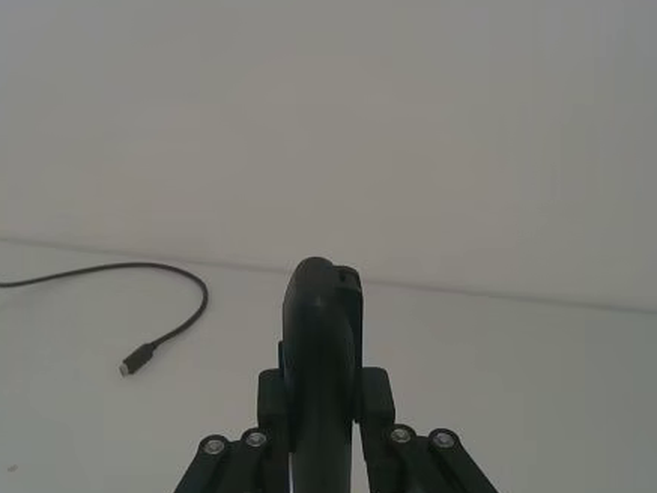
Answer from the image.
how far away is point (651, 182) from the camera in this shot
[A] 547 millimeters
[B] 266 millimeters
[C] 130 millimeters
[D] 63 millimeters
[A]
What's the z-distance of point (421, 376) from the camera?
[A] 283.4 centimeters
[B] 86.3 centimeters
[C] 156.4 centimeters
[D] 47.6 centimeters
[D]
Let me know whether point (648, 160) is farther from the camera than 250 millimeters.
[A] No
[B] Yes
[B]
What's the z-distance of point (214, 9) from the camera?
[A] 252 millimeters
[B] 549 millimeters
[B]
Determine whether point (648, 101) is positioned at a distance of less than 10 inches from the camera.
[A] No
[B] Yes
[A]
